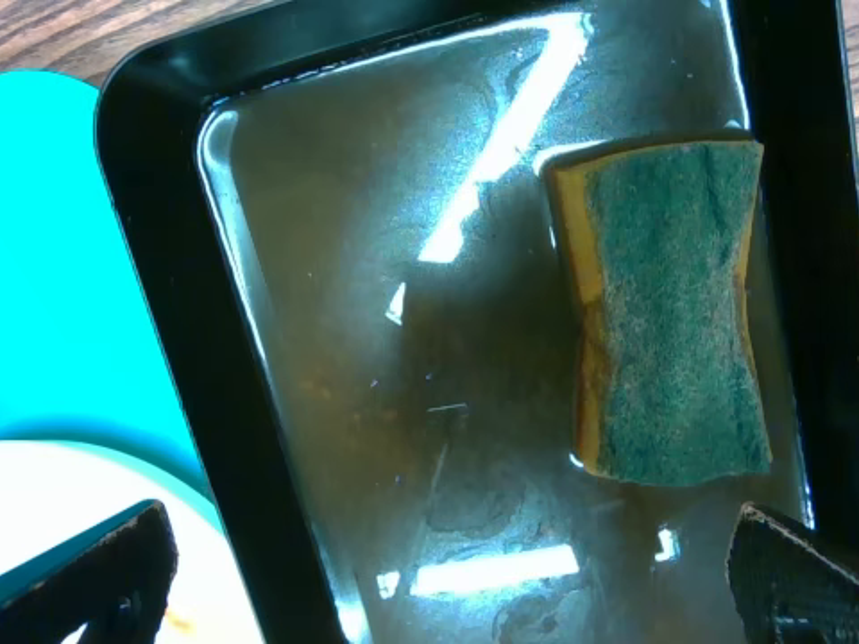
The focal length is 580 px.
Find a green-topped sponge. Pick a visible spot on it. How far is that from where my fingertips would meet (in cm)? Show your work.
Where the fingertips would meet: at (447, 533), depth ≈ 9.5 cm
Green-topped sponge: at (668, 313), depth ≈ 15.9 cm
Forward = object depth − fingertip depth = 15.9 − 9.5 = 6.4 cm
Right of the fingertips ≈ 6.0 cm
Down from the fingertips ≈ -3.6 cm
Total distance = √(forward² + right² + down²) = √(6.4² + 6.0² + (-3.6)²) = 9.5 cm
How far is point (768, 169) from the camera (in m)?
0.169
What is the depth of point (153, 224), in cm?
17.0
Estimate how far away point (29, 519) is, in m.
0.227
